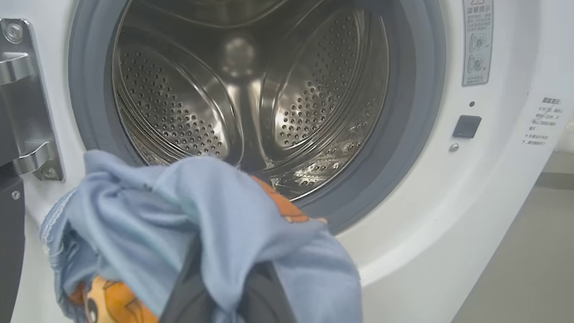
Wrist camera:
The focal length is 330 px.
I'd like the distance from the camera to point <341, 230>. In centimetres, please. Roughly 37.7 cm.
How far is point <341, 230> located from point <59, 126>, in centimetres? Roughly 30.2 cm.
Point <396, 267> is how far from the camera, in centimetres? Roughly 39.1 cm.
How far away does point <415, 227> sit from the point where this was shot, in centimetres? Roughly 38.5 cm.
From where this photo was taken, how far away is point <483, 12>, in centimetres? Roughly 28.9 cm.
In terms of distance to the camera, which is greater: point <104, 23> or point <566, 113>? Point <566, 113>.
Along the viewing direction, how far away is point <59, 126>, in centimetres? Roughly 25.7 cm.
